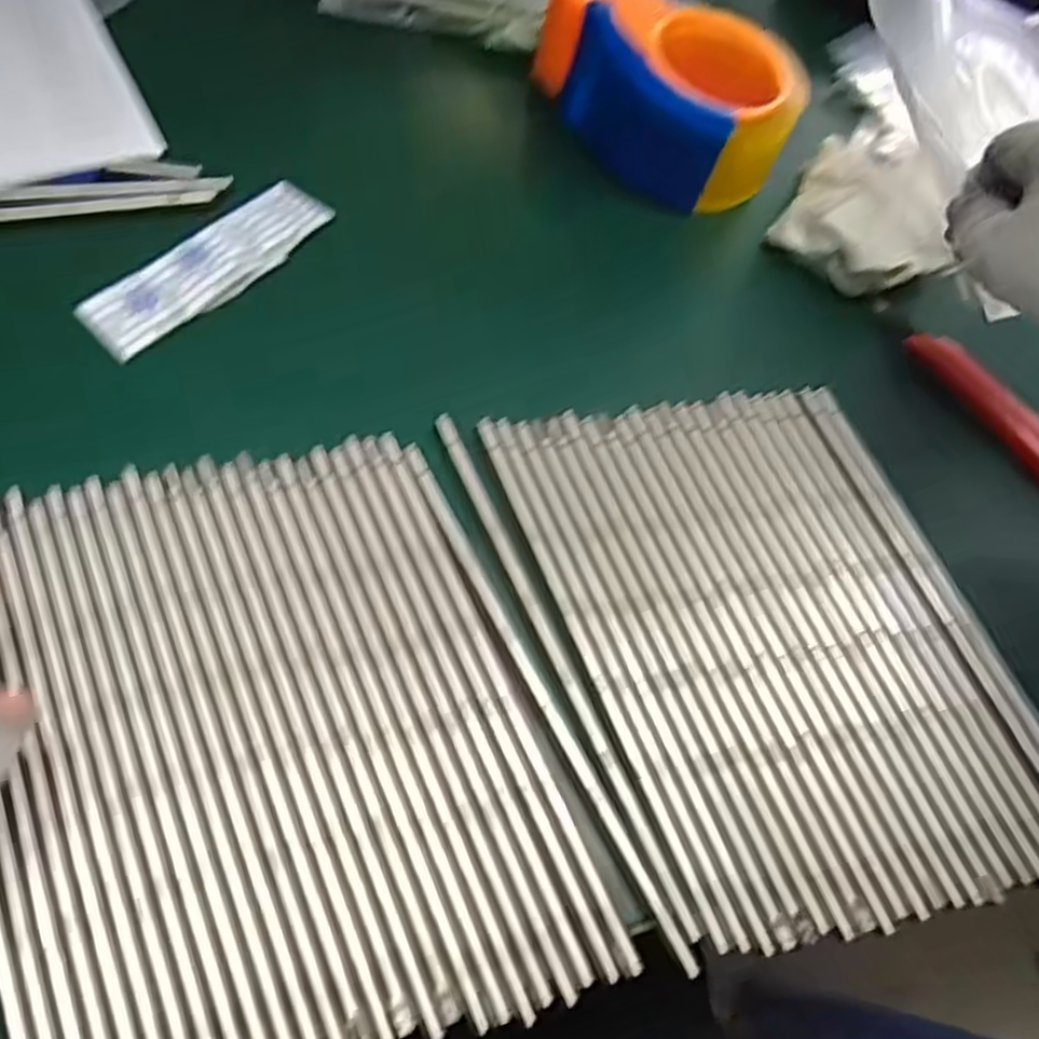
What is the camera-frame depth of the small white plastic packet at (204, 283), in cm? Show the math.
Opposite edges: (95, 338), (320, 201)
Actual size parallel to the image plane ~ 13.1 cm
Apparent size = sqrt((320 - 95)**2 + (338 - 201)**2) = 263 px
Focal length ~ 840 px
Distance = focal length * actual size / apparent size = 840 * 13.1 / 263 = 41.8 cm
